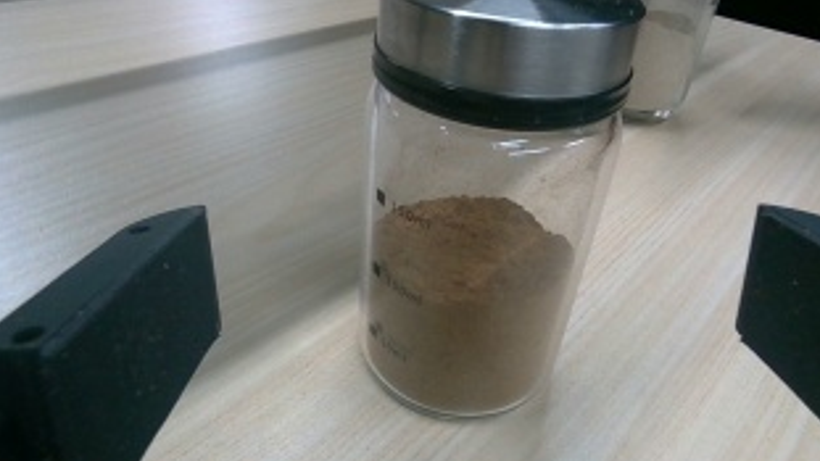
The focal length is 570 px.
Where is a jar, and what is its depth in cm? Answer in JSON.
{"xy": [504, 32], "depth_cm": 10.9}
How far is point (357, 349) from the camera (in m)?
0.171
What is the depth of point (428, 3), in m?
0.113
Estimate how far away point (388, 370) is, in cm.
16.0
